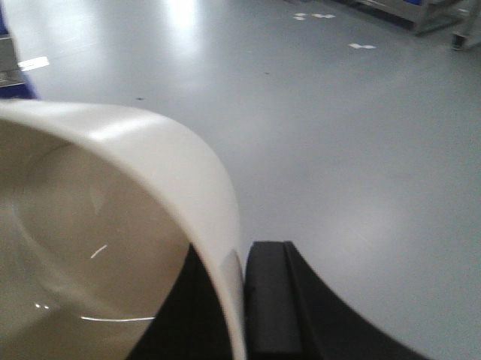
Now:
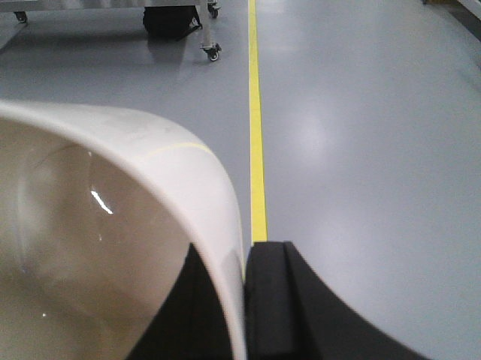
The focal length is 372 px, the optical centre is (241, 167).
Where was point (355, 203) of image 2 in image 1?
[448, 184]
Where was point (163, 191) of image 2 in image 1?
moved
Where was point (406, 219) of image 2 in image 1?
out of view
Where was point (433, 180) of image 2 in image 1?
out of view
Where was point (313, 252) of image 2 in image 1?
[398, 216]
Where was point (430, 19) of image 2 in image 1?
out of view
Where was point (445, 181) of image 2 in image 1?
out of view
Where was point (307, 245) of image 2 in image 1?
[394, 210]
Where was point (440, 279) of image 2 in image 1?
out of view
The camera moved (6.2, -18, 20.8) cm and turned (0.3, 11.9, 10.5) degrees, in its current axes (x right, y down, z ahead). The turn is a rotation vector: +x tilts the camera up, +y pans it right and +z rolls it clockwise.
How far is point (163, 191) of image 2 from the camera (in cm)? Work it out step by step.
Same point in image 1: it moved, so can't triangulate
Depth by eye ≈ 9.6 cm
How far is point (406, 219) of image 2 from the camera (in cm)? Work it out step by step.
Same point in image 1: out of view, so can't triangulate
Depth by eye ≈ 134.9 cm
